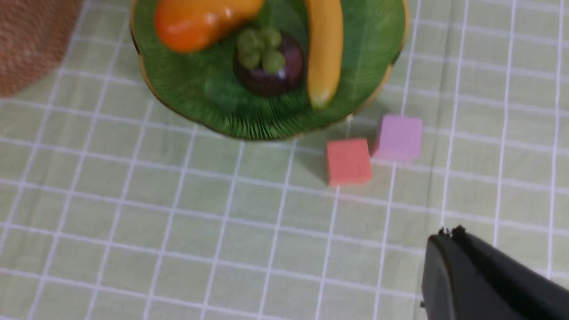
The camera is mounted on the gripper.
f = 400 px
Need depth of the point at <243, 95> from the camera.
Approx. 39.4 cm
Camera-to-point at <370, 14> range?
Approx. 40.0 cm
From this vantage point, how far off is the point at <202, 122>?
Approx. 35.6 cm
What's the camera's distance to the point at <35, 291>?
Approx. 35.7 cm
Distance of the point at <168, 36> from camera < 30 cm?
No
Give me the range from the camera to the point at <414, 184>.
Approx. 37.3 cm
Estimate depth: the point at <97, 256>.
Approx. 36.3 cm
